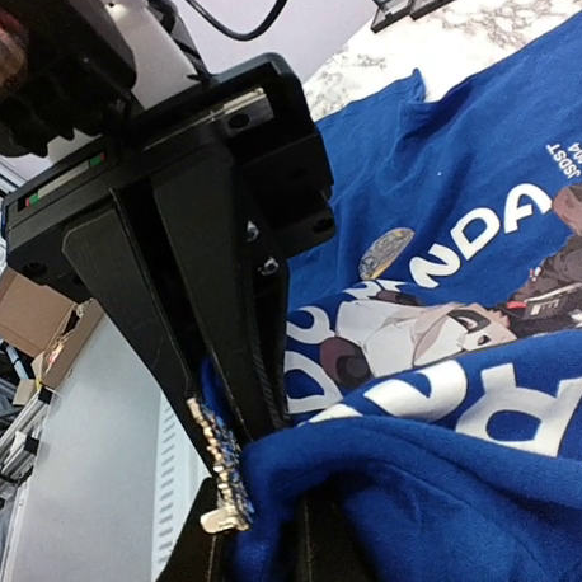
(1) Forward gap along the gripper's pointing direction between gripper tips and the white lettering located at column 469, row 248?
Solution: The white lettering located at column 469, row 248: 13.6cm.
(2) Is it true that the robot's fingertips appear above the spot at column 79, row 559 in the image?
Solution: Yes.
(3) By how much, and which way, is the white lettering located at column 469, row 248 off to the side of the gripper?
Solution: Looks like 12.1cm to the right.
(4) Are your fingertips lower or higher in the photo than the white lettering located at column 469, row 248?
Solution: In the photo, the fingertips appear lower than the white lettering located at column 469, row 248.
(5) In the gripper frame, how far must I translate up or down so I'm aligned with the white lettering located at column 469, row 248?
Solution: Shift 0.7cm up to line up.
